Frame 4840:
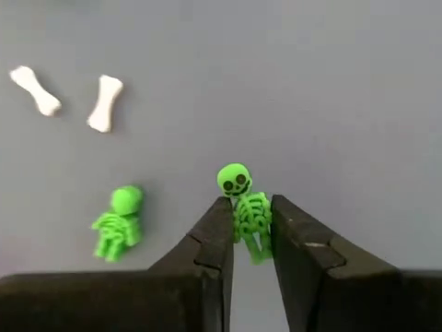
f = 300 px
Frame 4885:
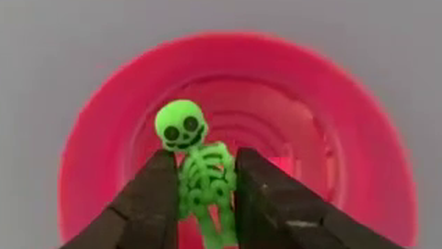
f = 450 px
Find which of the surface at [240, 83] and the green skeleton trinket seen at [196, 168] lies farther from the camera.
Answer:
The surface at [240, 83]
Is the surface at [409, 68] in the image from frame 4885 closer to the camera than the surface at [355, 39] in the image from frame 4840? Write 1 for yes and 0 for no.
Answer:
0
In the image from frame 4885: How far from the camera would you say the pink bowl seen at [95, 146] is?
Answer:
17.6 cm
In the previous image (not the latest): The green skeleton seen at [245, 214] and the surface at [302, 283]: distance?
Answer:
3.0 cm
